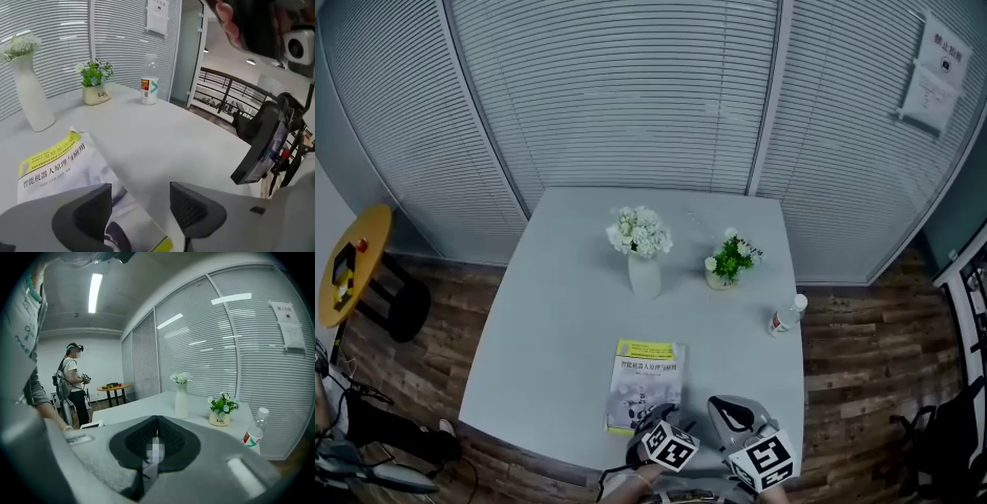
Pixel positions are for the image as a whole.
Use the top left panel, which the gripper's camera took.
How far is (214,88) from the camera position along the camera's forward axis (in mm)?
2319

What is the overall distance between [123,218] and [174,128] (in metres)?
0.238

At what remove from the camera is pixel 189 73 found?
6.899 ft

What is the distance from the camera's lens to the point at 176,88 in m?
2.353

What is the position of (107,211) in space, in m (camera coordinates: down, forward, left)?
(0.079, 0.064, 0.043)

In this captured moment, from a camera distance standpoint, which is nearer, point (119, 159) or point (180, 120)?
point (119, 159)

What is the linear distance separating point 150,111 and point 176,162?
21.8 centimetres

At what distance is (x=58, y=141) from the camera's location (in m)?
0.176

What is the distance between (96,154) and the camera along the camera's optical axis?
0.154 m

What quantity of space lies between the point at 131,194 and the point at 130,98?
41.4cm

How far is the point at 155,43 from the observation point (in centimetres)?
98.4

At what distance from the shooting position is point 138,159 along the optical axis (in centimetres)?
17.8

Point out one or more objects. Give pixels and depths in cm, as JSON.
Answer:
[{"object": "book", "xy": [56, 164], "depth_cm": 11.7}]

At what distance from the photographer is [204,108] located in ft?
7.759

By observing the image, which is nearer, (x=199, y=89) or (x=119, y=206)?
(x=119, y=206)

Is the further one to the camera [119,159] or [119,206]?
[119,159]

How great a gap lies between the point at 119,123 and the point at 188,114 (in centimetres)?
24.5

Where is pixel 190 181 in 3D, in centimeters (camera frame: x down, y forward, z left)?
(9.3, 15.4, -5.9)
